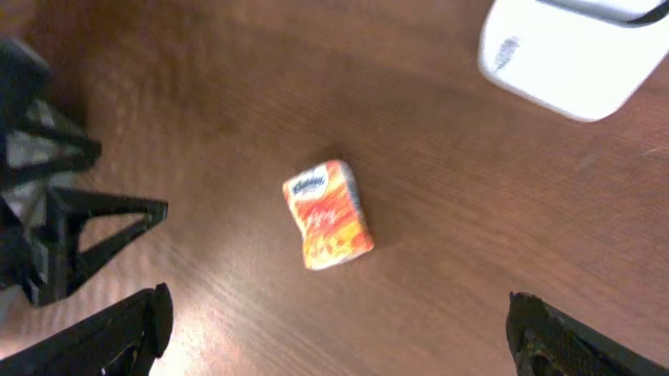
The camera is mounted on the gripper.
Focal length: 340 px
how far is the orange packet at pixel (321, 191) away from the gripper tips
17.6 cm
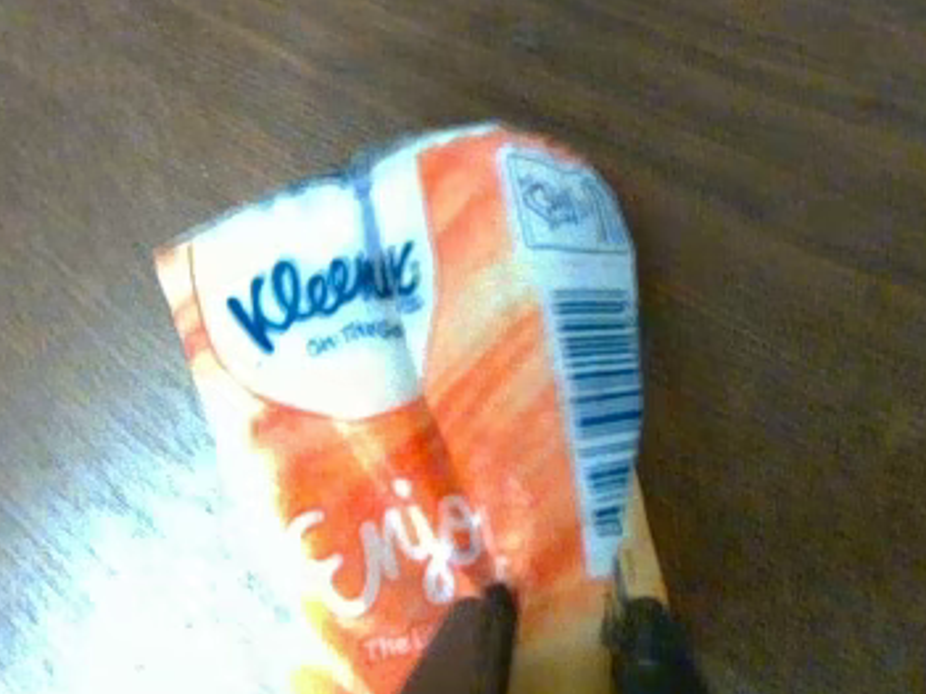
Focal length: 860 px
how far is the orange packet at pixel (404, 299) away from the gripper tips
4.2 cm
